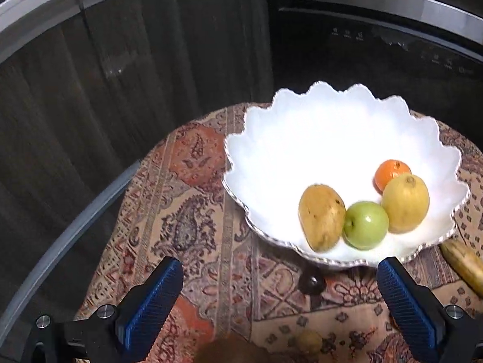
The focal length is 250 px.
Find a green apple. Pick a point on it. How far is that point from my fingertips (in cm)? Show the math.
Where the fingertips would meet: at (279, 254), depth ~ 13.1 cm
Green apple: at (365, 224), depth ~ 23.1 cm
Forward = object depth - fingertip depth = 23.1 - 13.1 = 10.0 cm
Right of the fingertips ~ 8.2 cm
Down from the fingertips ~ 0.0 cm
Distance = sqrt(forward**2 + right**2 + down**2) = sqrt(10.0**2 + 8.2**2 + 0.0**2) = 12.9 cm
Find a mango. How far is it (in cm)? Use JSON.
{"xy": [321, 216], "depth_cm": 23.7}
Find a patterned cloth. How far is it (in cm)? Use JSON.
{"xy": [184, 205], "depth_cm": 31.1}
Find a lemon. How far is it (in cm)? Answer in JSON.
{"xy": [405, 203], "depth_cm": 22.8}
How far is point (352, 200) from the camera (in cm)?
30.0
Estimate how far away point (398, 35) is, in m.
0.390
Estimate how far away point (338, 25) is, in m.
0.446
